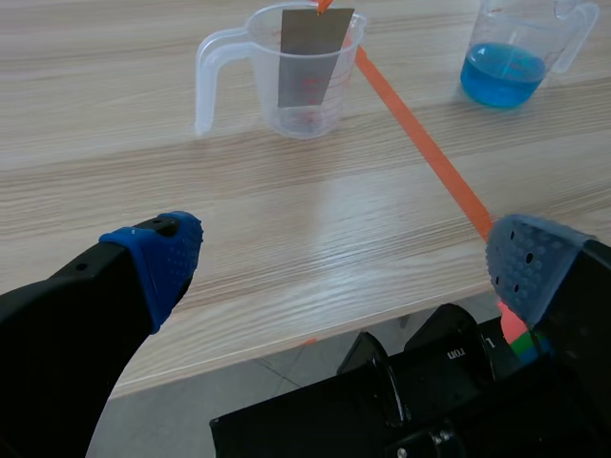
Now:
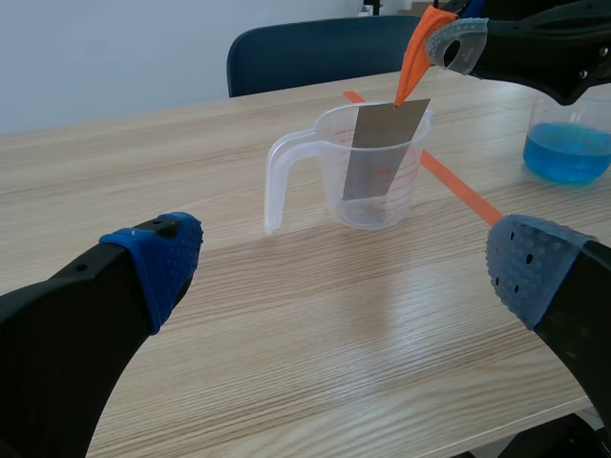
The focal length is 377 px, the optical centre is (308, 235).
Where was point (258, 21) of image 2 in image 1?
out of view
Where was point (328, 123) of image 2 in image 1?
[265, 22]
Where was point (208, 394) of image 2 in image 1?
hidden
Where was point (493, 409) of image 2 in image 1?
[380, 299]
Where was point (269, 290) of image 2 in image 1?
[198, 191]
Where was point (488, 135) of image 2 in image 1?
[434, 50]
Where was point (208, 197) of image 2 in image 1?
[140, 93]
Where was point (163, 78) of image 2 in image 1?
out of view
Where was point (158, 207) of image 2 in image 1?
[86, 100]
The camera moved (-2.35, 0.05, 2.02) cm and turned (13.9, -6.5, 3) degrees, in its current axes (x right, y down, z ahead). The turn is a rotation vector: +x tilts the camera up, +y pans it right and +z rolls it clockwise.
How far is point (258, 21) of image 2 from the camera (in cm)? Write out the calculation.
Match in image 1: out of view, so can't triangulate
Depth ≈ 138.2 cm
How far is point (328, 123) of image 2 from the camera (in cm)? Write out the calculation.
Match in image 1: (265, 22)
Lens distortion: small
With the camera's turn undone = (265, 22) rotated by (-13.9, 6.5, -3) degrees = (302, 132)
Parallax in x = 302 - 328 = -26 px
Pixels from centre = 302 - 308 = -6 px
Depth = (focal length × move right - pixels from centre × move ahead) / parallax = (377 × (-2.35) - (-6) × 2.02) / (-26) = (-885.95 - (-12.12)) / (-26) = -873.83 / (-26) = 33.6 cm
